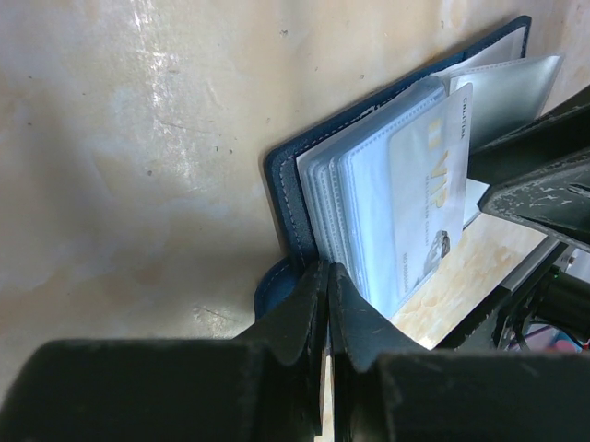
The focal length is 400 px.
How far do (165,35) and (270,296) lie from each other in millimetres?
86

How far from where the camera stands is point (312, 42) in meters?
0.115

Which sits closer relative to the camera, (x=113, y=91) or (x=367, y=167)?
(x=113, y=91)

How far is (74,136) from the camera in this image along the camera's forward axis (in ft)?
0.280

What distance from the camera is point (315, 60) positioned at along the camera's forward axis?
118 mm

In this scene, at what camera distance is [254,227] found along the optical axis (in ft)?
0.420

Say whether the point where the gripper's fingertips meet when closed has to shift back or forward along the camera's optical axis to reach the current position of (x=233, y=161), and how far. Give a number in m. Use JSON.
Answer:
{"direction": "back", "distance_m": 0.036}

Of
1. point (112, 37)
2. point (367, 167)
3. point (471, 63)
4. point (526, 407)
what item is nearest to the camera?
point (526, 407)

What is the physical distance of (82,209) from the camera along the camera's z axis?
3.62 inches

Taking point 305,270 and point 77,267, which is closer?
point 77,267

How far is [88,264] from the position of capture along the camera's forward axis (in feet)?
0.321

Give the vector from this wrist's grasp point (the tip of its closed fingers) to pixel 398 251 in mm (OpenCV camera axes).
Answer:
(32, -7, 13)

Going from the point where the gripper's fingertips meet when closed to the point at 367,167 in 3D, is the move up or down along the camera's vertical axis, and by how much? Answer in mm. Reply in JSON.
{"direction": "up", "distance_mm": 37}

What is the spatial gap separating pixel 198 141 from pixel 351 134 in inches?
1.97

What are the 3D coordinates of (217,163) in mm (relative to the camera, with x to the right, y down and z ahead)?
(-21, -16, 110)

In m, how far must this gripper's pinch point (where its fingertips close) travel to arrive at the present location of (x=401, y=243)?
0.036

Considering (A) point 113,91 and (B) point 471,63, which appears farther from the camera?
(B) point 471,63

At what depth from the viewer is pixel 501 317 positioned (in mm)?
379

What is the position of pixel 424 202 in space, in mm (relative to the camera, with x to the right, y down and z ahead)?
(53, -8, 161)

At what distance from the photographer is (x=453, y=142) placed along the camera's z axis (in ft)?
0.517

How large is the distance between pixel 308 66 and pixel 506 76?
3.96 inches

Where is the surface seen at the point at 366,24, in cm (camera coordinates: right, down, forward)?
(2.3, -6.3, 12.5)

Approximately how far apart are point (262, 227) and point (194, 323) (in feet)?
0.120

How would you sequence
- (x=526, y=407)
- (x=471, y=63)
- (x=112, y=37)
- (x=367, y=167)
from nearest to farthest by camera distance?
(x=526, y=407) → (x=112, y=37) → (x=367, y=167) → (x=471, y=63)

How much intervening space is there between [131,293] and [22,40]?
0.062 metres

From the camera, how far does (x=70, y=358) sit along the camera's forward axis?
34mm

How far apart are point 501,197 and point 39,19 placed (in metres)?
0.165
